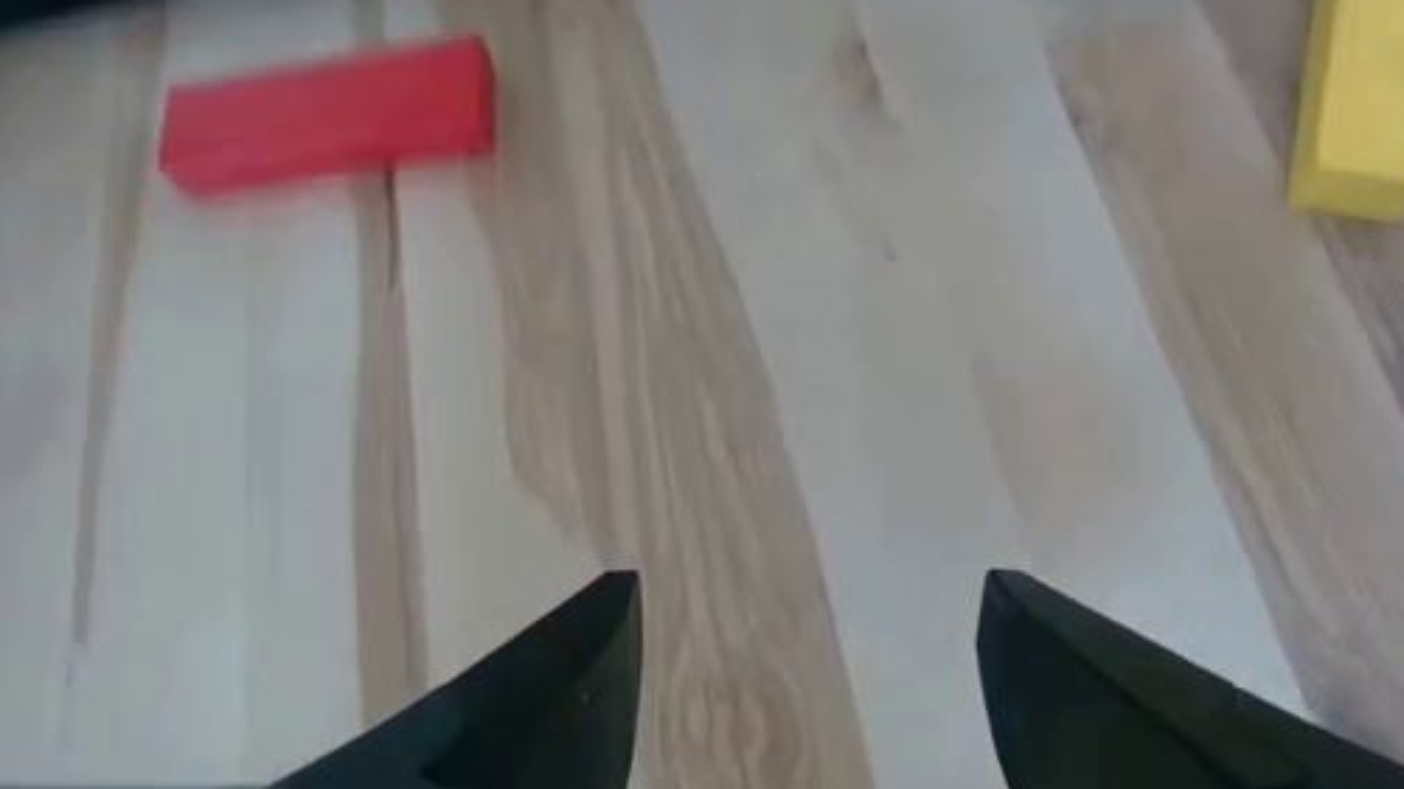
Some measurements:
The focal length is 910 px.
farther target (the red bar near column 327, row 110, the yellow bar near column 1382, row 74):
red bar
